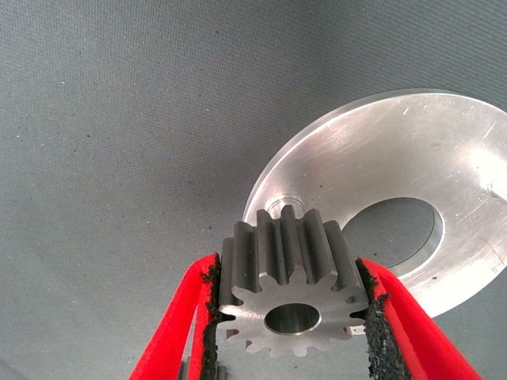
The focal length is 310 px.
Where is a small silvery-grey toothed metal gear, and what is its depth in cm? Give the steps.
Location: (293, 289)
Endpoints: (221, 280), (361, 283)
Size in pixels = sqrt((361 - 221)**2 + (283 - 280)**2) = 140 px
Physical size ~ 3.6 cm
Depth = focal length * physical size / size in pixels = 310 * 3.6 / 140 = 8.0 cm
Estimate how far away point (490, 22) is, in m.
0.105
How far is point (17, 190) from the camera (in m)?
0.125
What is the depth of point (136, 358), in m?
0.186
